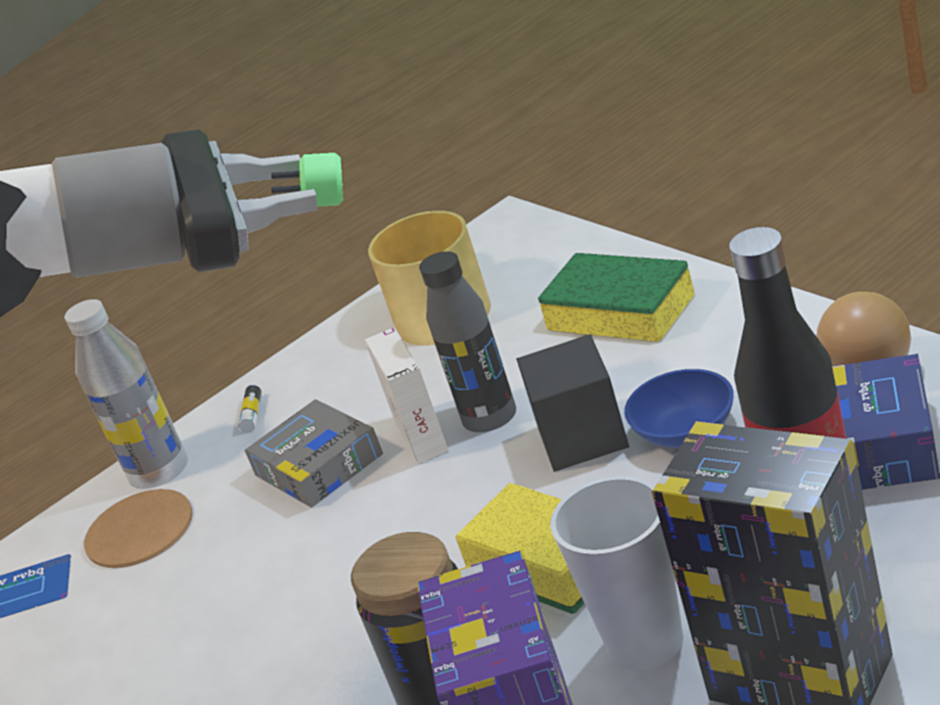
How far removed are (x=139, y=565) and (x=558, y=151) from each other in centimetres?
191.7

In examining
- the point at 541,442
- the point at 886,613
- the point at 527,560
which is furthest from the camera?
the point at 541,442

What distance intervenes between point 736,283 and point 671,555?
18.61 inches

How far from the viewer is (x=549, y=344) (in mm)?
1398

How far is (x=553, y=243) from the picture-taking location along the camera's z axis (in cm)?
153.0

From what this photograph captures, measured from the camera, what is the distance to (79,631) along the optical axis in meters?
1.256

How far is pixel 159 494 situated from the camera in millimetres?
1366

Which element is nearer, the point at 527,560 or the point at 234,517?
the point at 527,560

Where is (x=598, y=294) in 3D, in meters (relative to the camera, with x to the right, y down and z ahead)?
(0.103, -0.047, 1.376)

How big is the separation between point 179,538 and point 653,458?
1.212 ft

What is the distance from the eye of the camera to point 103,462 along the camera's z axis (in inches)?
104.69

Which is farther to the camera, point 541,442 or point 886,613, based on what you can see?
point 541,442

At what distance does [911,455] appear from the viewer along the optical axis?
1129 mm

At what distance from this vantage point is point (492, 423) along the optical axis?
1.318m

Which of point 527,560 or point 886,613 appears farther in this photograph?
point 527,560

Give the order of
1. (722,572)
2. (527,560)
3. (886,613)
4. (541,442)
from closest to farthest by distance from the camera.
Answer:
1. (722,572)
2. (886,613)
3. (527,560)
4. (541,442)

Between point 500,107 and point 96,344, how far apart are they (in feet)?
6.823

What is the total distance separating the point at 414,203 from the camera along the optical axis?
3.087 meters

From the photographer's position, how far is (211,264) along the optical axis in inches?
39.43

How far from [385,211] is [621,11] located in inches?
30.93

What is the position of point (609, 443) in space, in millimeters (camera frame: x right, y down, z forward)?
(102, 66, 1252)

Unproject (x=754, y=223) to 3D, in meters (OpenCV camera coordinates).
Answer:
(0.450, -0.204, 2.715)

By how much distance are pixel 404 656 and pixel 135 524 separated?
1.422 feet
